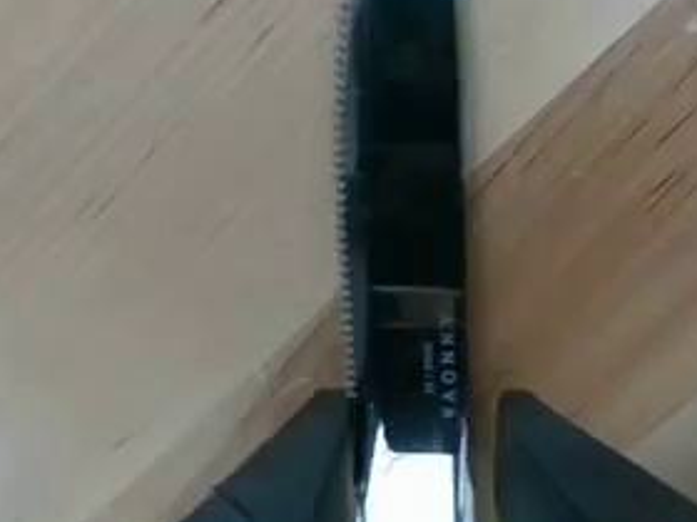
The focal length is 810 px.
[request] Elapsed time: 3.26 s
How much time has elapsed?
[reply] The elapsed time is 3.26 s.
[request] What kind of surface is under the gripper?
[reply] A light wooden surface
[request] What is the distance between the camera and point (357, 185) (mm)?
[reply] 80
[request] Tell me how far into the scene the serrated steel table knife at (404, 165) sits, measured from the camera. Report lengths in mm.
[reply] 79
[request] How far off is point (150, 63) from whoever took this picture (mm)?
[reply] 79
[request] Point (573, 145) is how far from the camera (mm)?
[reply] 79
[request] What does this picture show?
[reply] A long, narrow, shiny object with a toothed edge, looking like a serrated blade, lies between two dark gripper fingers.
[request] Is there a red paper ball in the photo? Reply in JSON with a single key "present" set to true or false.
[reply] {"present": false}
